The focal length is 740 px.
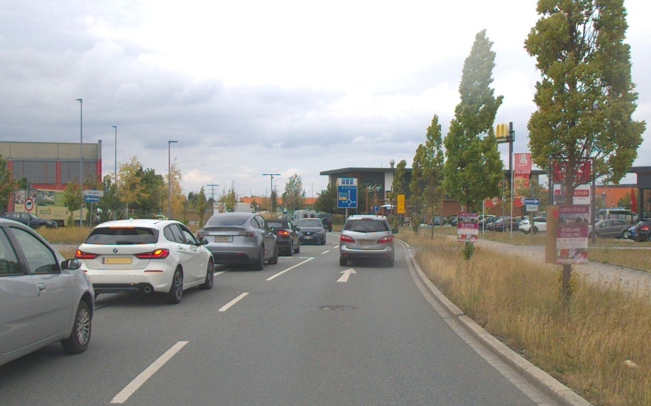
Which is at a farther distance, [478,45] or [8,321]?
[478,45]

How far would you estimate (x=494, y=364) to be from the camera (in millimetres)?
7949

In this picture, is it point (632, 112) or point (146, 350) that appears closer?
point (146, 350)

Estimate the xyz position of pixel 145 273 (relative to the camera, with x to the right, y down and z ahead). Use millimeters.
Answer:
(-2945, 1103, 12067)

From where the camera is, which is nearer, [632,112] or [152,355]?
[152,355]

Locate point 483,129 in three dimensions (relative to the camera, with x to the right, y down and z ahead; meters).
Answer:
(4.67, -2.08, 21.82)

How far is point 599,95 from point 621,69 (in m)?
0.47

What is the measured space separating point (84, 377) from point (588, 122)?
7.61 m

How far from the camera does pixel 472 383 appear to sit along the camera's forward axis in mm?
7086

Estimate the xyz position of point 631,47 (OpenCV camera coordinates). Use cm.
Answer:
(452, -219, 1092)

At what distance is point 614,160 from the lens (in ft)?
34.2

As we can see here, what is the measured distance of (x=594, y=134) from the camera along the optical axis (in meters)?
10.7

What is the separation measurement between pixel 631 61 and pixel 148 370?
8081 millimetres

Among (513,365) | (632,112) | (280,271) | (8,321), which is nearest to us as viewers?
(8,321)

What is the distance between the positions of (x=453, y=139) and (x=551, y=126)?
427 inches

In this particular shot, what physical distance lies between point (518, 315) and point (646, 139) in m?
3.53

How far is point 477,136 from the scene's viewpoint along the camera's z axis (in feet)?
71.6

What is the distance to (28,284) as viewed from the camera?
22.1 ft

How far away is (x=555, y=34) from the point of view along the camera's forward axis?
10883 millimetres

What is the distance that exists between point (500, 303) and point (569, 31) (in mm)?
4191

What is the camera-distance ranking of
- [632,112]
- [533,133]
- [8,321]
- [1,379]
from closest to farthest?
[8,321] → [1,379] → [632,112] → [533,133]

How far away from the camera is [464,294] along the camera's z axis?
492 inches

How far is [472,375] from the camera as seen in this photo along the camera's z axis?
736 centimetres
